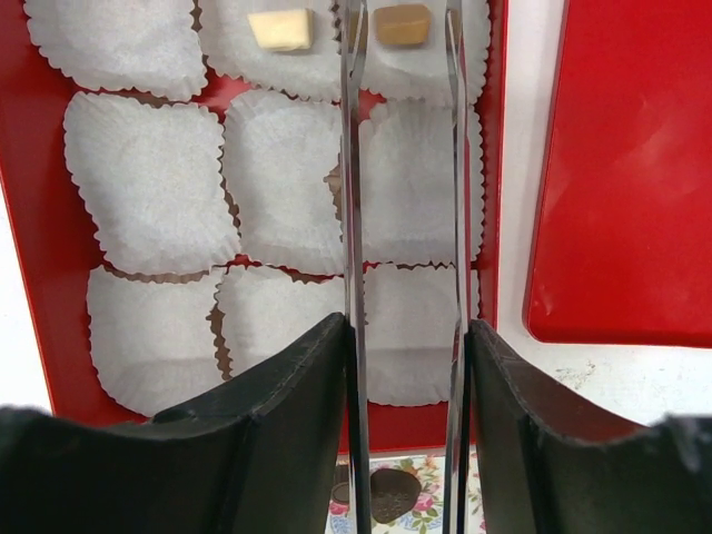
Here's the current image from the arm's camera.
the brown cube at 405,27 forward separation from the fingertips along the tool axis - 14 centimetres
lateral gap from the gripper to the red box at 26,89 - left by 16 centimetres
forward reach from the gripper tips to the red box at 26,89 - 10 centimetres
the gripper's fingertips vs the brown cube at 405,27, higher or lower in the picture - lower
